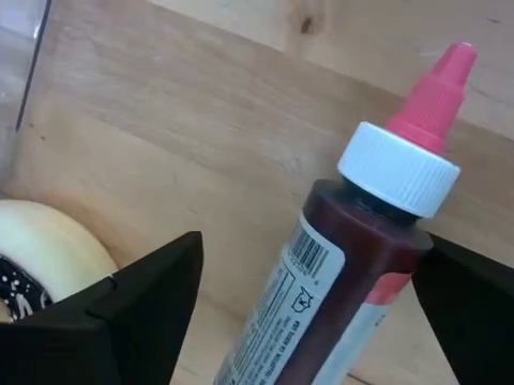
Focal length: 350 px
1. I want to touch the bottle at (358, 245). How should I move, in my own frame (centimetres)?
right by 0.7 cm, up by 1.7 cm, back by 2.7 cm
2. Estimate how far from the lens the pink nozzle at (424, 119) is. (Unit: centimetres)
7.9 cm
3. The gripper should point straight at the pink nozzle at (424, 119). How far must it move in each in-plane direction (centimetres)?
right by 2.2 cm, up by 4.3 cm
